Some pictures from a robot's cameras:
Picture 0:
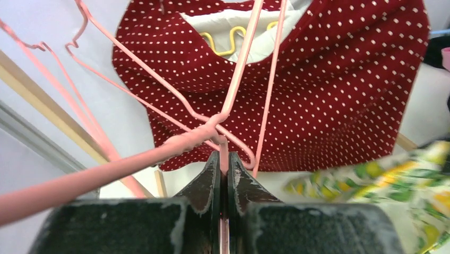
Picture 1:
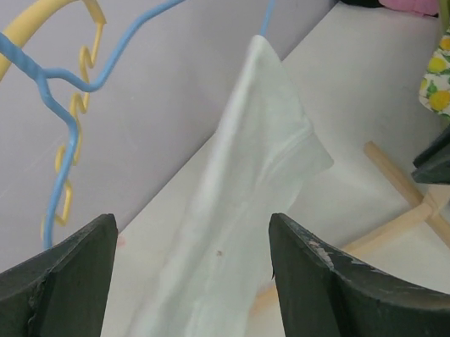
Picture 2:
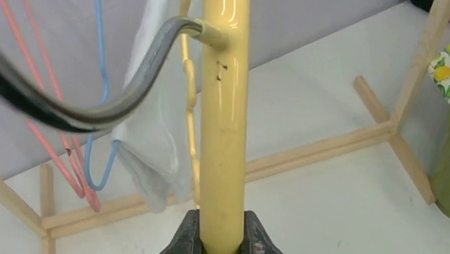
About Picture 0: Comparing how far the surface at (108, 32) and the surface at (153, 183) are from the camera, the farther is the surface at (153, 183).
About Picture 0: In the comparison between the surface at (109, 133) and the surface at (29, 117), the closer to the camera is the surface at (29, 117).
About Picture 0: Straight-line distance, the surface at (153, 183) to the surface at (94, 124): twenty-two centimetres.
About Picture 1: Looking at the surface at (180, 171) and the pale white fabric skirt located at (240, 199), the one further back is the surface at (180, 171).
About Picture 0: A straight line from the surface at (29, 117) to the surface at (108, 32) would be twenty-eight centimetres long.
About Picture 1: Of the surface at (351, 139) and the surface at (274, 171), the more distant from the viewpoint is the surface at (351, 139).
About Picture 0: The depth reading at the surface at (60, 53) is forty-five centimetres.
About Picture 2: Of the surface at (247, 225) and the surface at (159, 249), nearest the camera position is the surface at (247, 225).
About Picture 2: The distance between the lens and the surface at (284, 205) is sixty-four centimetres.
